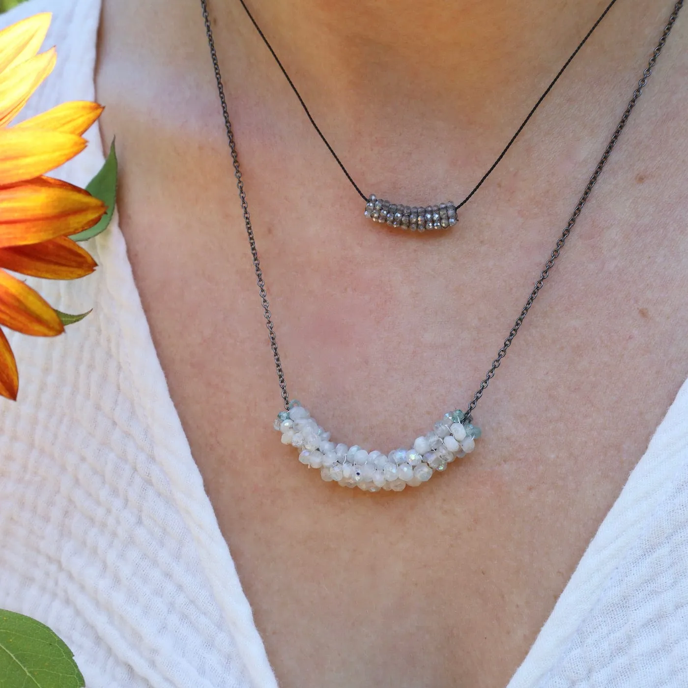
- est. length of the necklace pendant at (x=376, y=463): 4.3 centimetres.
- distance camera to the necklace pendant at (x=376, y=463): 25.6 centimetres.
